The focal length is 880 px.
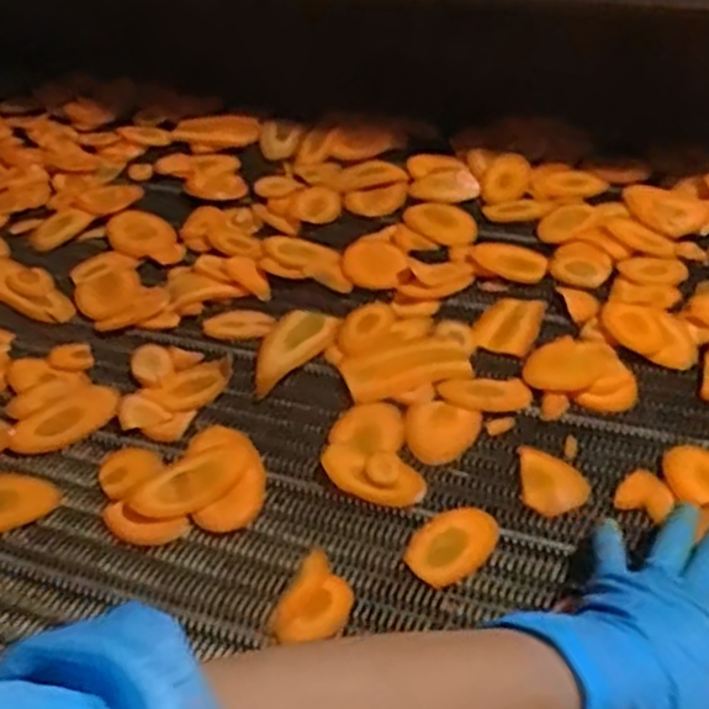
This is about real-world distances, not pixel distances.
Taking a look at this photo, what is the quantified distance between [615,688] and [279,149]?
2.371 feet

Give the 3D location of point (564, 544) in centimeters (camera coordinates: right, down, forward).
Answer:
(12.8, 11.6, 54.1)

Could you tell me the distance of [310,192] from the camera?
0.883 meters

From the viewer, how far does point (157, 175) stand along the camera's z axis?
0.938m

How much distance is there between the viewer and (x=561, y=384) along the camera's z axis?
64.4 centimetres

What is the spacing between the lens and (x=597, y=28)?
851 mm

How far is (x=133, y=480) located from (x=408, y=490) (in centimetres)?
18.5

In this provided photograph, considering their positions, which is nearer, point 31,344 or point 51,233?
point 31,344

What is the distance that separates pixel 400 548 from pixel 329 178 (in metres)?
0.496

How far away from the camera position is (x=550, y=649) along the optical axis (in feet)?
1.262

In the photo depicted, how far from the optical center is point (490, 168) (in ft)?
2.969

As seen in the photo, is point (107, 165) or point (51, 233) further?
point (107, 165)

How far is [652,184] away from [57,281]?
1.884 feet

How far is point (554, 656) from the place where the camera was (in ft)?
1.251

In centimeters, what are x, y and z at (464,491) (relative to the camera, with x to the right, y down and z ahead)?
(7.1, 8.9, 57.7)

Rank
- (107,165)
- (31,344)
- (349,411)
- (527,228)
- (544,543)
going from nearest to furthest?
(544,543) < (349,411) < (31,344) < (527,228) < (107,165)

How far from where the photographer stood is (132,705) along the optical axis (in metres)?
0.256

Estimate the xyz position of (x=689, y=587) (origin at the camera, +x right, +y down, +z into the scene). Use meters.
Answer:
(0.173, 0.120, 0.460)

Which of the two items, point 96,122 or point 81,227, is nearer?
point 81,227

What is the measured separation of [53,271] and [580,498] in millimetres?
516

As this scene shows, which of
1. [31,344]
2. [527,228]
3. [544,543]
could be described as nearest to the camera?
[544,543]

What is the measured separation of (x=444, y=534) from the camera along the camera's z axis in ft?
1.779

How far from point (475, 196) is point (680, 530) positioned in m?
0.451
